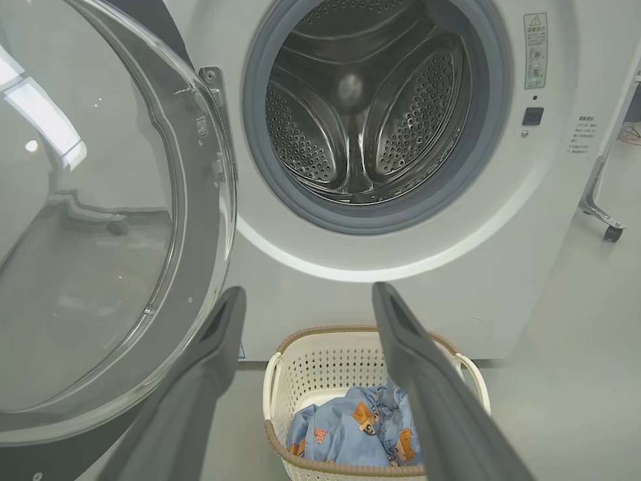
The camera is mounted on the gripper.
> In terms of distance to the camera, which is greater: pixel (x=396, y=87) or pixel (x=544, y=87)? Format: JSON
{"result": "pixel (x=396, y=87)"}
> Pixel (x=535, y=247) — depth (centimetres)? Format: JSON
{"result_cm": 49.2}
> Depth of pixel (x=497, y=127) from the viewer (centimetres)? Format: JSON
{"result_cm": 41.7}
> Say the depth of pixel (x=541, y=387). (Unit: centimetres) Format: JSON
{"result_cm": 59.4}
